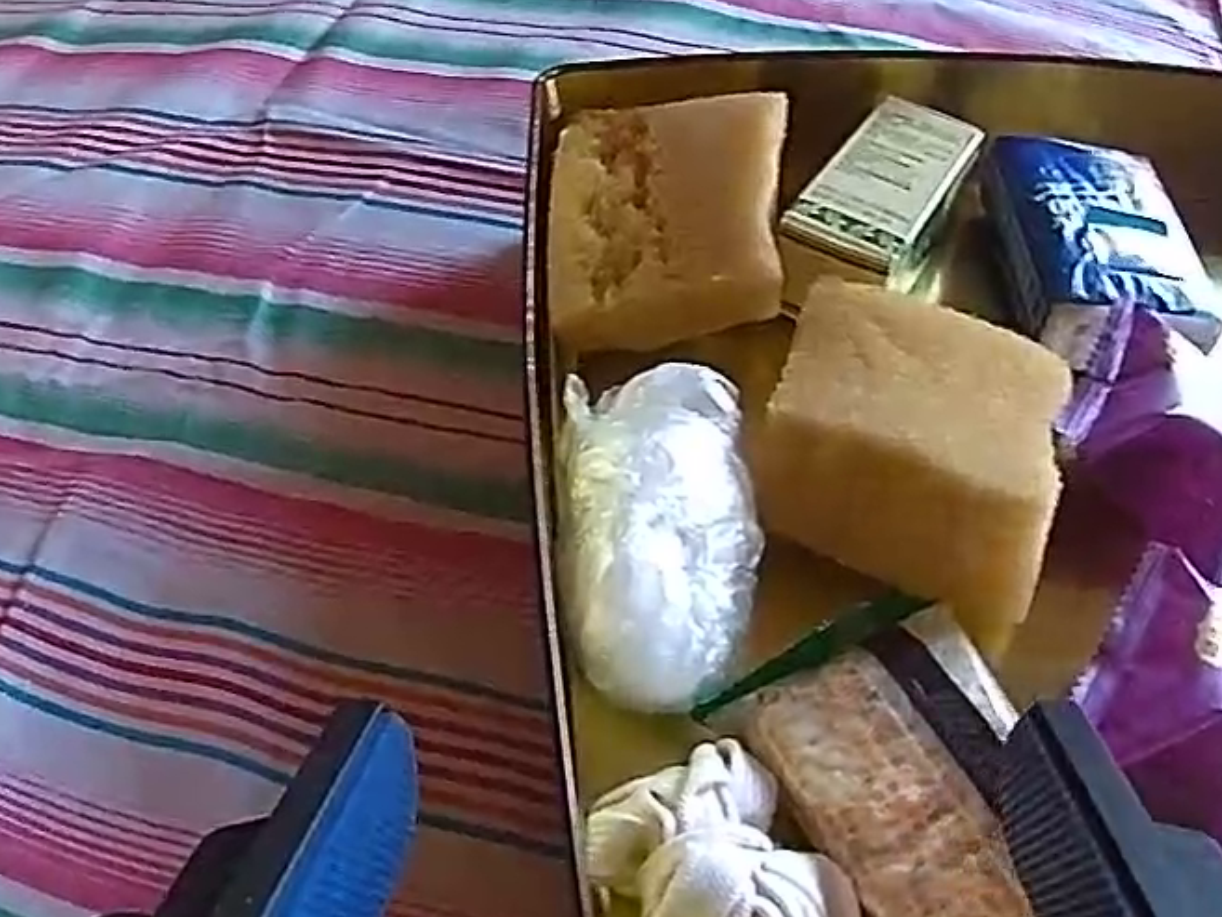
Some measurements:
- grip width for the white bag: 4 cm.
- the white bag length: 7 cm.
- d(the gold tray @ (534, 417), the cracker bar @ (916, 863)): 11 cm.
